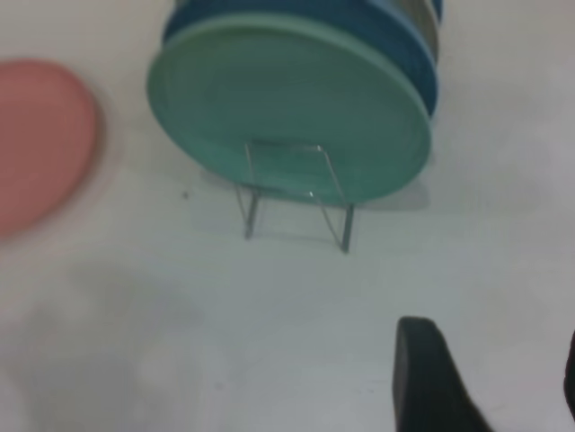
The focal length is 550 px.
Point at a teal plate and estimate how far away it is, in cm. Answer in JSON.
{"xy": [290, 81], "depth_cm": 34.6}
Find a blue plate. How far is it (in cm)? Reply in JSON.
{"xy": [378, 24], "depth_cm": 32.3}
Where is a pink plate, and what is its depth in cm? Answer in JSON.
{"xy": [47, 107], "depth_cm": 54.3}
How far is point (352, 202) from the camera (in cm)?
44.7
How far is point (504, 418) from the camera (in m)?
0.383
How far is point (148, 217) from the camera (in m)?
0.487
